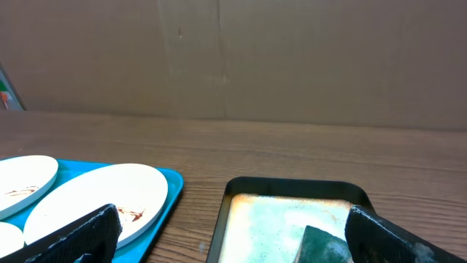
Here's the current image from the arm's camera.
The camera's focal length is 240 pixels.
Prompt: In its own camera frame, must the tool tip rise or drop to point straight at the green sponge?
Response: down

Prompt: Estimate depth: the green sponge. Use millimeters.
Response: 248

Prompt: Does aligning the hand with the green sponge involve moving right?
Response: Yes.

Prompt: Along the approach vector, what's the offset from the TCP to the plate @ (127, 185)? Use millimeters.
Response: 264

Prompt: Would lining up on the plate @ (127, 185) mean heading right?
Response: No.

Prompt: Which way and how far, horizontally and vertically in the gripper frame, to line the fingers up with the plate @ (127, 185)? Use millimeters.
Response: left by 184 / down by 188

